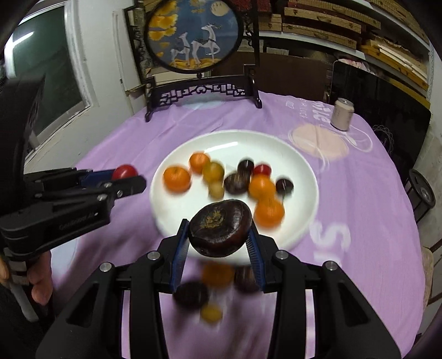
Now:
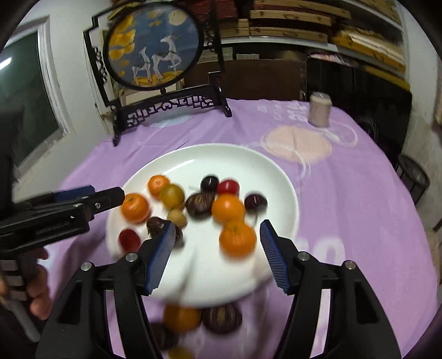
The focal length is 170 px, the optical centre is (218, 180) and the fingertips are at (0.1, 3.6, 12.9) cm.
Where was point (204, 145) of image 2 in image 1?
[240, 132]
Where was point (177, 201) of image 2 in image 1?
[218, 176]
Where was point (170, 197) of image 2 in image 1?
[212, 171]
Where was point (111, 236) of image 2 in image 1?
[154, 202]
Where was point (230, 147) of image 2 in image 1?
[264, 136]
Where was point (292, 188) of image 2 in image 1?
[315, 179]
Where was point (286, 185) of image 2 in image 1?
[309, 175]
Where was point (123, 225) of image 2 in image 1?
[166, 193]
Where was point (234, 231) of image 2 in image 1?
[269, 204]
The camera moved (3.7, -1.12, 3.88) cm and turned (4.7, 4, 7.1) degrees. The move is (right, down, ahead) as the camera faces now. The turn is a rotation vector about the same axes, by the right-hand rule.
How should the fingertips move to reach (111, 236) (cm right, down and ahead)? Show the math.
Match in image 1: (154, 202)
Lens distortion: too large to triangulate
Depth ≈ 17.9 cm
Right of the camera ≈ -13.8 cm
Down from the camera ≈ 7.2 cm
From the fingertips = (right, down, depth) - fingertips = (-13.8, 7.2, 17.9) - (0.1, 3.6, 12.9) = (-13.9, 3.6, 5.0) cm
If I closed now, would that point be between the fingertips? no
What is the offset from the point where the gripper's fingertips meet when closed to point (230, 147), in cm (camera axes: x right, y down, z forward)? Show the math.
Match in image 1: (264, 136)
Lens distortion: too large to triangulate
Depth ≈ 29.0 cm
Right of the camera ≈ 2.1 cm
Down from the camera ≈ -5.8 cm
From the fingertips = (right, down, depth) - fingertips = (2.1, -5.8, 29.0) - (0.1, 3.6, 12.9) = (2.0, -9.4, 16.1) cm
If I closed now, would that point be between the fingertips? no
